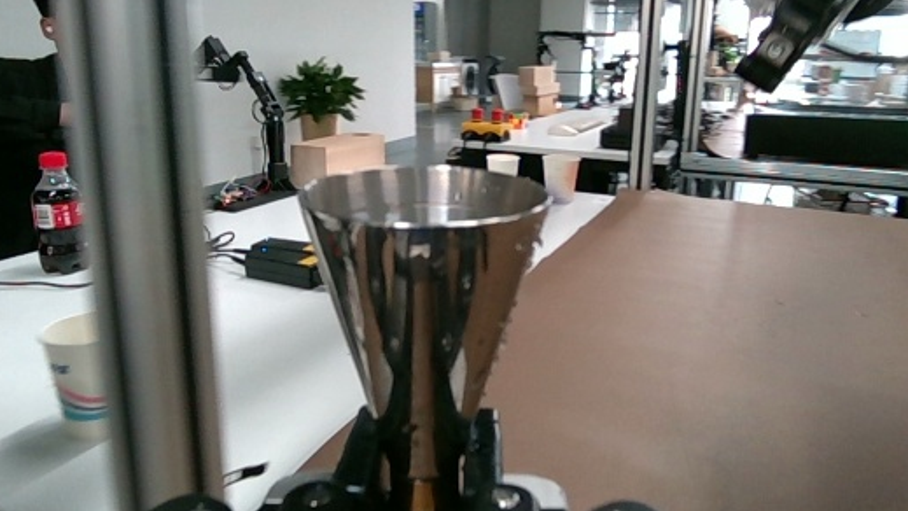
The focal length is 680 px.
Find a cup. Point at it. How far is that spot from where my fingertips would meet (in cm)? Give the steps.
Where the fingertips would meet: pixel (426, 470), depth ≈ 16.4 cm
Cup: pixel (69, 338), depth ≈ 50.6 cm
Forward = object depth − fingertip depth = 50.6 − 16.4 = 34.2 cm
Right of the fingertips ≈ -29.1 cm
Down from the fingertips ≈ 3.1 cm
Distance = √(forward² + right² + down²) = √(34.2² + (-29.1)² + 3.1²) = 45.0 cm
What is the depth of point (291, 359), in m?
0.660
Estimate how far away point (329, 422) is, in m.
0.547
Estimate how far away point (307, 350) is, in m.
0.678
